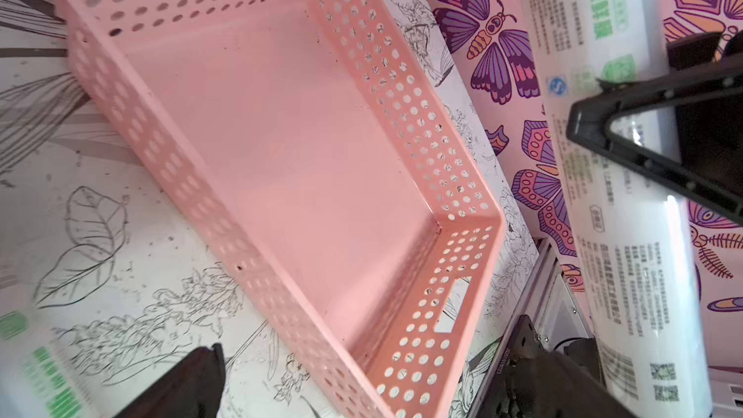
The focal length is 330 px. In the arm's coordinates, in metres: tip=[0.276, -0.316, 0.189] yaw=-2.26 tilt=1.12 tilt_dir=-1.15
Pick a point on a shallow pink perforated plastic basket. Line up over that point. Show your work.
Shallow pink perforated plastic basket: at (258, 82)
Where the gripper would land: (192, 364)
Error right in the picture ≈ 0.003 m
Error up in the picture ≈ 0.214 m
Picture right, in the arm's axes = (cos(yaw), sin(yaw)) = (cos(-2.26), sin(-2.26)) = (-0.636, -0.772)
Picture up, in the arm's axes = (-sin(yaw), cos(yaw)) = (0.772, -0.636)
Move = error right · picture right + error up · picture up = 0.003 · (-0.636, -0.772) + 0.214 · (0.772, -0.636) = (0.163, -0.138) m
New position = tip + move = (0.276, -0.316) + (0.163, -0.138) = (0.439, -0.454) m
Length of the move = √(0.163² + (-0.138)²) = 0.214 m
Lined up to begin with (within 0.02 m)? 0.214 ≥ 0.02, so no
